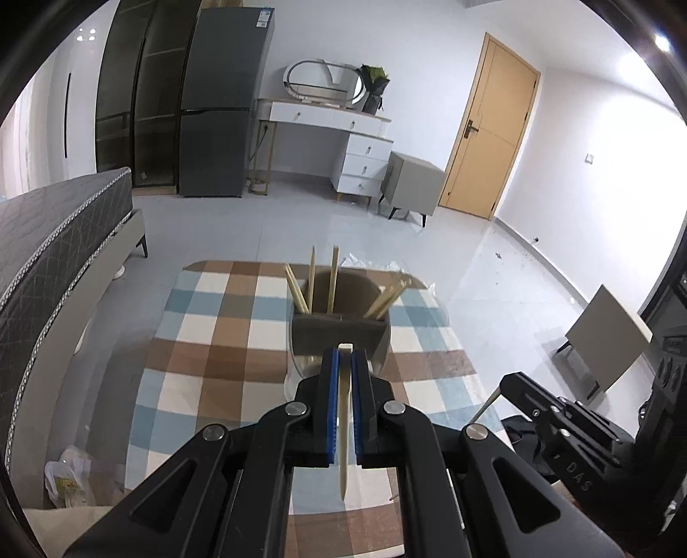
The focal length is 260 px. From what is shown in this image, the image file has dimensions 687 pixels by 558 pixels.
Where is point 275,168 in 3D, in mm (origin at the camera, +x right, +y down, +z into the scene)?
(-590, -1096, 2093)

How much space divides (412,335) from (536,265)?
2.429 metres

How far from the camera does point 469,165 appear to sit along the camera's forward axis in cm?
235.0

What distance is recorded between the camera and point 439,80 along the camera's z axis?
1701 mm

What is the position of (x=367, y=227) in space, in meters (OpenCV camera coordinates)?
(0.164, -0.433, 1.719)

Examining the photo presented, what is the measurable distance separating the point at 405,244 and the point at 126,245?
5.001 feet

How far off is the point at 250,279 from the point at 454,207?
275.6 cm

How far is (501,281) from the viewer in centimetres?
159.4

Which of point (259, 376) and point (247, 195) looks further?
point (247, 195)

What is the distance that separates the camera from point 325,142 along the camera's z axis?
202.6 cm

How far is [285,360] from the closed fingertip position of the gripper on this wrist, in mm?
290

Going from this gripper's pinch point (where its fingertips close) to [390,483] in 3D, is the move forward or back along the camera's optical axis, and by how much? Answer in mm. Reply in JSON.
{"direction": "forward", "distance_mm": 144}

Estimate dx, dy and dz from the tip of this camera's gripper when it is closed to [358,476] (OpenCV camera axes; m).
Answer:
(0.021, 0.197, 0.147)

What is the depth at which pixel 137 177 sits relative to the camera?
4.596 feet

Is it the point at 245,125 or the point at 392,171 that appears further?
the point at 392,171

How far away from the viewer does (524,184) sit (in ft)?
7.733

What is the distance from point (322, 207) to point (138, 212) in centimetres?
124.9

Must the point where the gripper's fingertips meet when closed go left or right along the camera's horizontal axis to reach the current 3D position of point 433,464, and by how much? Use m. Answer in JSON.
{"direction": "right", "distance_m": 0.021}

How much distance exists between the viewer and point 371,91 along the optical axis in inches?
65.15

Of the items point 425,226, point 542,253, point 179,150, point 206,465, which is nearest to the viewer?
point 206,465

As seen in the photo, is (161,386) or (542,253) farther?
(542,253)

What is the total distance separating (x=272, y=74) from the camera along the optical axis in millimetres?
1495

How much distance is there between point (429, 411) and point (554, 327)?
1573mm

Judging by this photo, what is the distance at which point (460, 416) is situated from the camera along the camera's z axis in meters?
0.374

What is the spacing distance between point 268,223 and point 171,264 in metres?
0.634

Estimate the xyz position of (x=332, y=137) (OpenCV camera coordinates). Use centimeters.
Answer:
(-8.7, -134.2, 200.9)

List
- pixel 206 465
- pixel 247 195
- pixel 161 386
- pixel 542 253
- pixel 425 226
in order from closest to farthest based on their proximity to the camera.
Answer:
pixel 206 465 < pixel 161 386 < pixel 247 195 < pixel 425 226 < pixel 542 253
